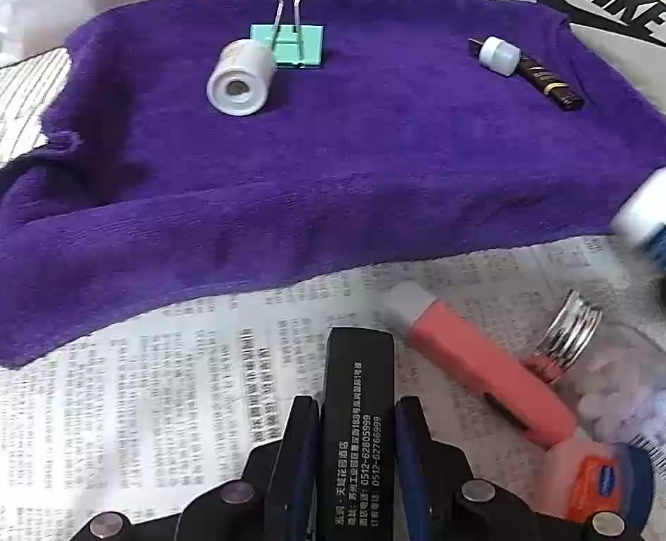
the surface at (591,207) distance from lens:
163 mm
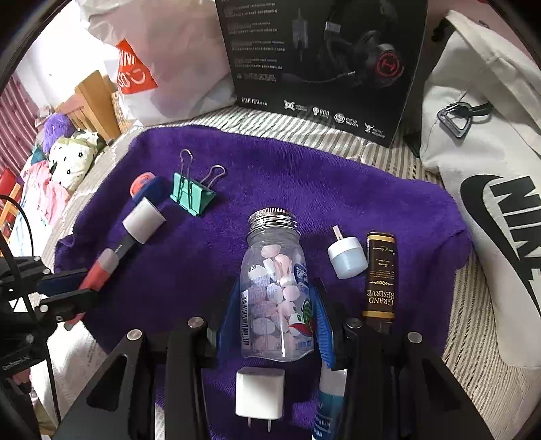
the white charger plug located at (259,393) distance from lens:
88 mm
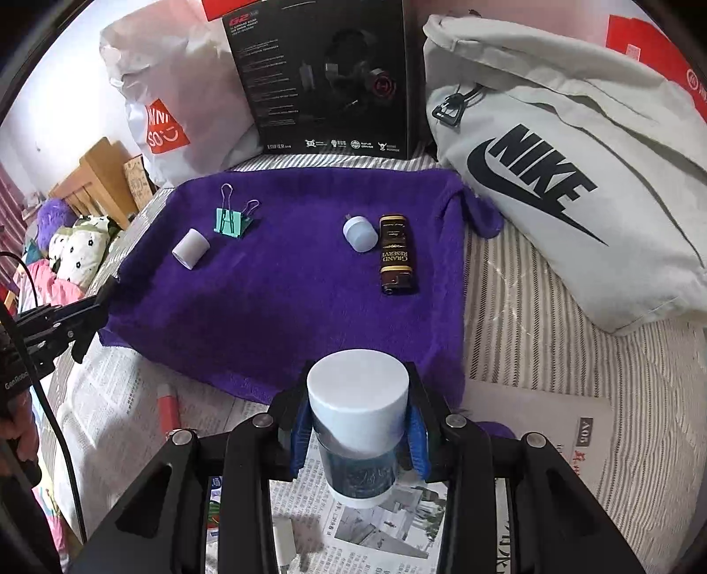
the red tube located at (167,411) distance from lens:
161 mm
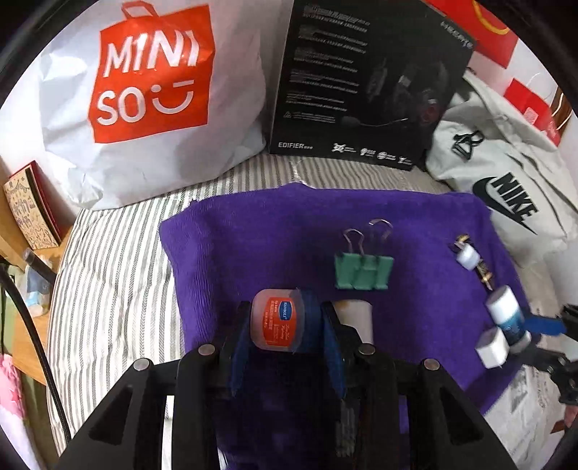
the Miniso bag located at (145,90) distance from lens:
83 mm
